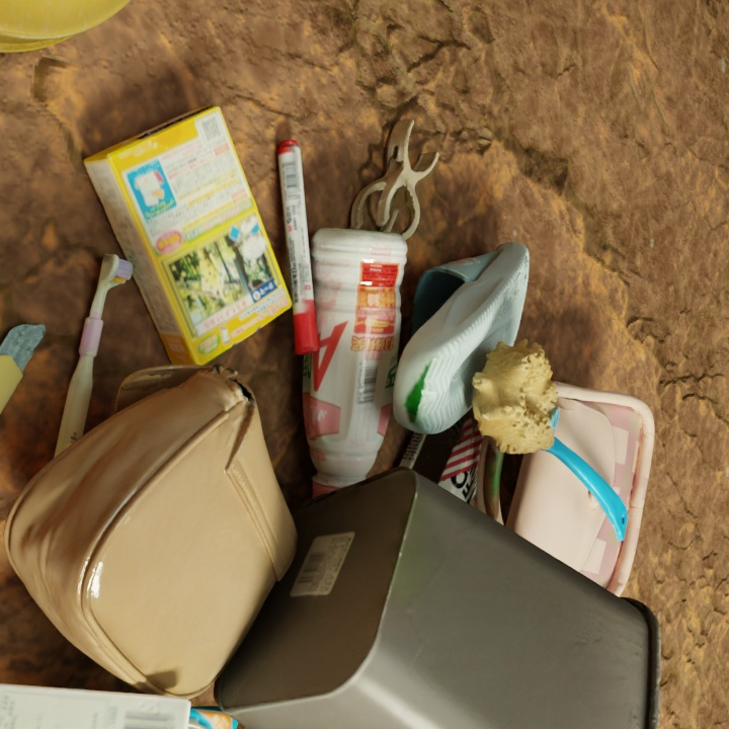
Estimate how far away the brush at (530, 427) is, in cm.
71.9
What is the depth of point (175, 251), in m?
0.559
